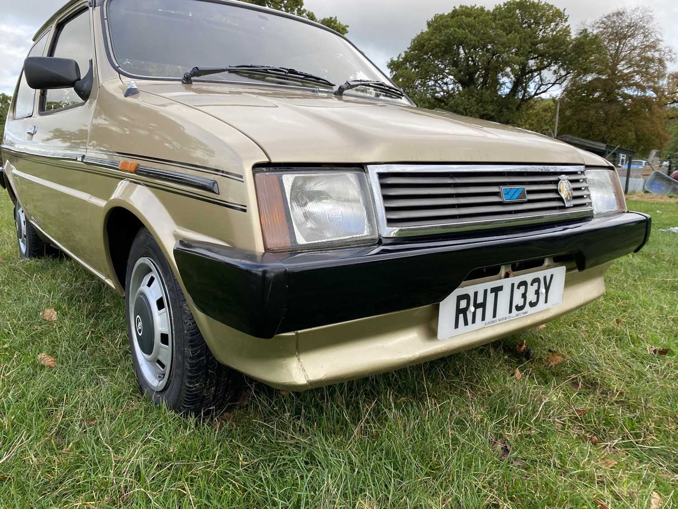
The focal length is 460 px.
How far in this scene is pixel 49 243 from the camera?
3164 millimetres

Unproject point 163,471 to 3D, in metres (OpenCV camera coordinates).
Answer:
(-0.50, 0.62, 1.33)

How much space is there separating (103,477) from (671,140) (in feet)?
135

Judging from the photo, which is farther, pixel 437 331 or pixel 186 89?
pixel 186 89

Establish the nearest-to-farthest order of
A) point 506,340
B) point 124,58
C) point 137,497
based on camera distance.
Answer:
1. point 137,497
2. point 124,58
3. point 506,340

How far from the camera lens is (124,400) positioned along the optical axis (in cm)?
168

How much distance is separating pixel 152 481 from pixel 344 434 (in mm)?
593

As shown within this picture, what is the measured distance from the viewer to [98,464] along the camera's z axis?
1356mm

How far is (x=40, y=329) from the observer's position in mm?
2256

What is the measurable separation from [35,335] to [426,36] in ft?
98.4

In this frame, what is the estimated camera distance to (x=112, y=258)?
6.16 feet

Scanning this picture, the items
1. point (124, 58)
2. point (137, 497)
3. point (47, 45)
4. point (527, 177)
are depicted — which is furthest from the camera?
point (47, 45)

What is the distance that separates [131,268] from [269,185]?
2.86 feet

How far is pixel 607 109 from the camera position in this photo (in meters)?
25.5

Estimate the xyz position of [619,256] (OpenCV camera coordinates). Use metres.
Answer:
(1.18, 0.01, 1.94)

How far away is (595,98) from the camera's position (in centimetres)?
2594

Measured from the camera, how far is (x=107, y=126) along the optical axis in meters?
1.78

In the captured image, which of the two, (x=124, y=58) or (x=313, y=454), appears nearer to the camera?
(x=313, y=454)

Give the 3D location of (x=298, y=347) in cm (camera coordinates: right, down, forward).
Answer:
(-10, 24, 119)

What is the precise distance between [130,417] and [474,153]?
1432 millimetres

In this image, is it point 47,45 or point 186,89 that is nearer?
point 186,89

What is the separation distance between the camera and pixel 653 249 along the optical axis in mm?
4480

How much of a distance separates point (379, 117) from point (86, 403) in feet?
4.72
